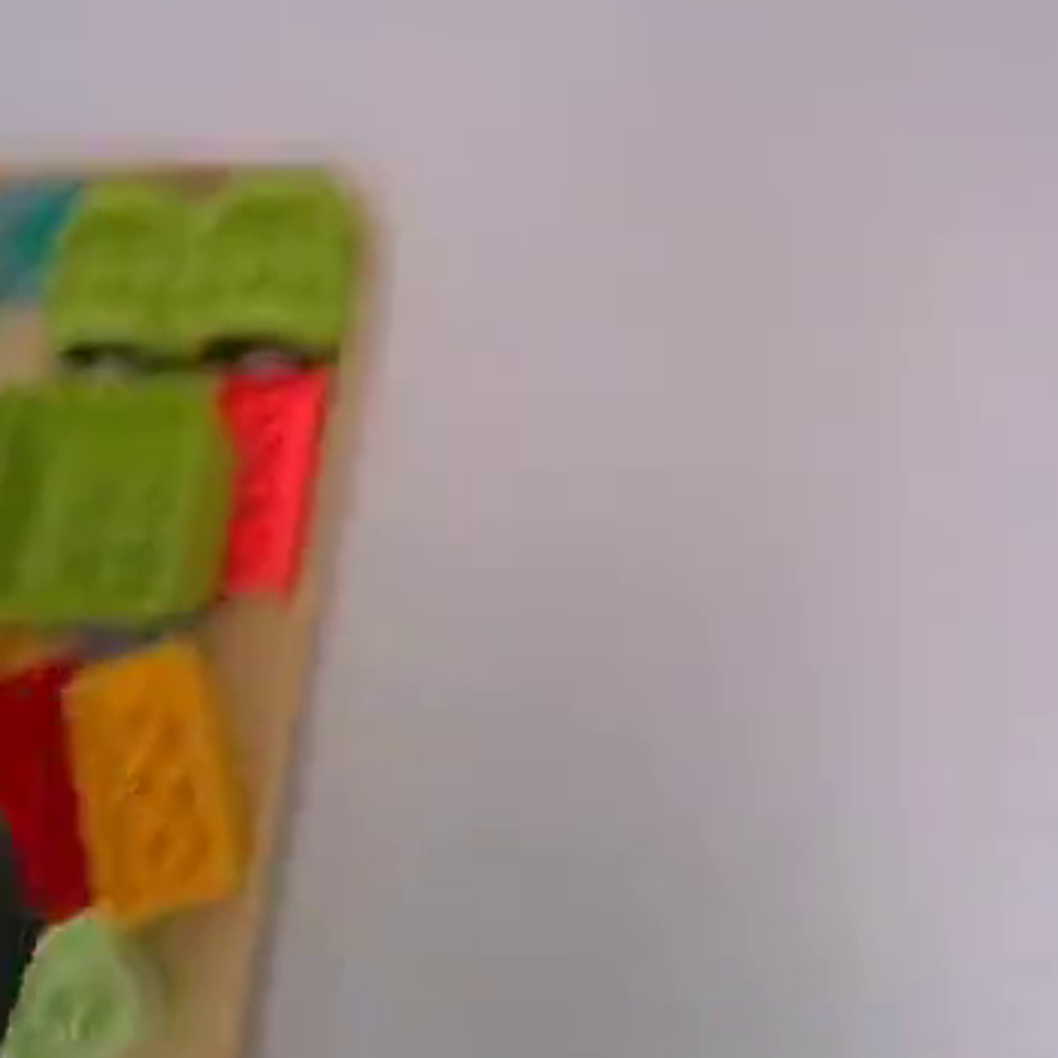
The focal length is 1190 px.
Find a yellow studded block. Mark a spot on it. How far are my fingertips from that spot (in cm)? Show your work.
Where the fingertips would meet: at (600, 863), depth ≈ 9.5 cm
Yellow studded block: at (140, 711), depth ≈ 30.2 cm
Forward = object depth − fingertip depth = 30.2 − 9.5 = 20.7 cm
Right of the fingertips ≈ -11.7 cm
Down from the fingertips ≈ 3.7 cm
Straight-line distance = √(forward² + right² + down²) = √(20.7² + (-11.7)² + 3.7²) = 24.1 cm
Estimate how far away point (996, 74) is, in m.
0.368
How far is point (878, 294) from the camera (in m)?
0.344
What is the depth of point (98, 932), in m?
0.279
